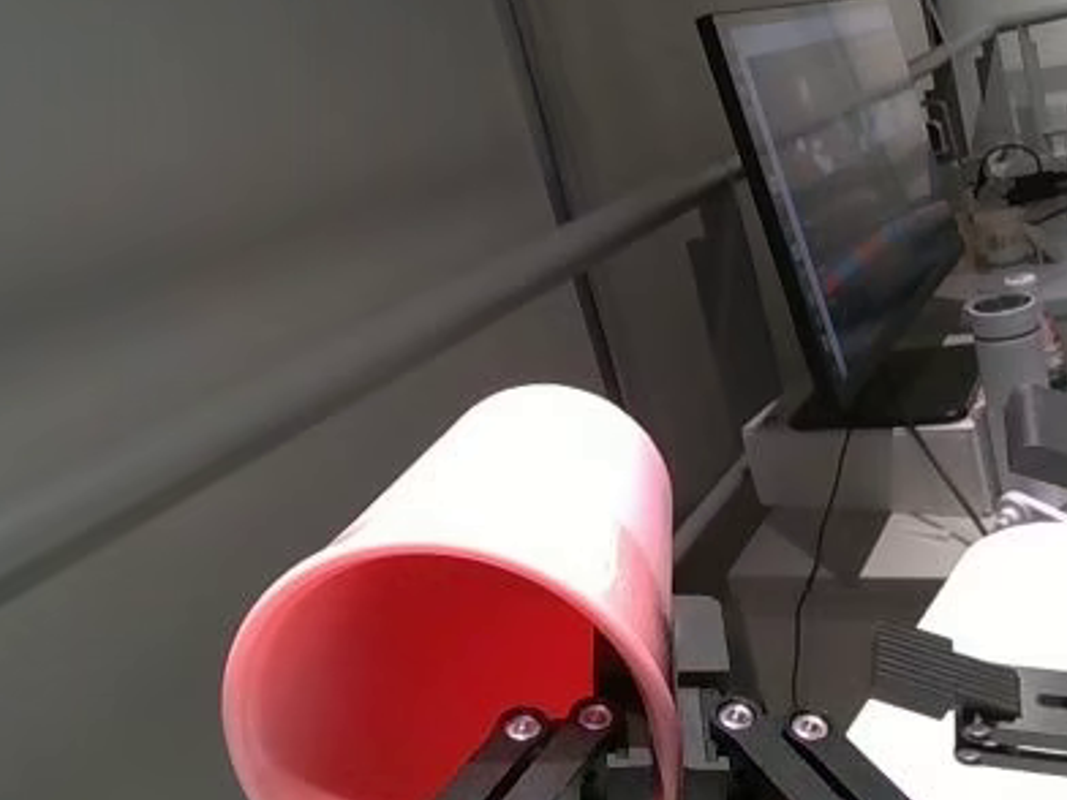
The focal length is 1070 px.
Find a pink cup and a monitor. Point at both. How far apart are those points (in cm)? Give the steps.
Pink cup: pixel (461, 602), depth: about 21.3 cm
Monitor: pixel (847, 180), depth: about 112.1 cm
Offset across the image: about 35.6 cm
Depth offset = 112.1 - 21.3 = 90.8 cm
Straight-line distance = sqrt(offset across the image^2 + depth offset^2) = sqrt(35.6^2 + 90.8^2) = 97.5 cm
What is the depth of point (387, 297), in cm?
107.1
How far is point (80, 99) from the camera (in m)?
0.790
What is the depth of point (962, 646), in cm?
61.3
